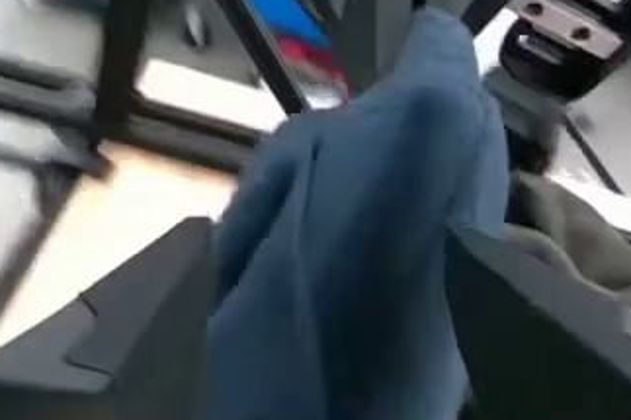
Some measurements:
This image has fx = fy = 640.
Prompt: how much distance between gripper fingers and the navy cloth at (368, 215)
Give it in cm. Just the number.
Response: 0.9

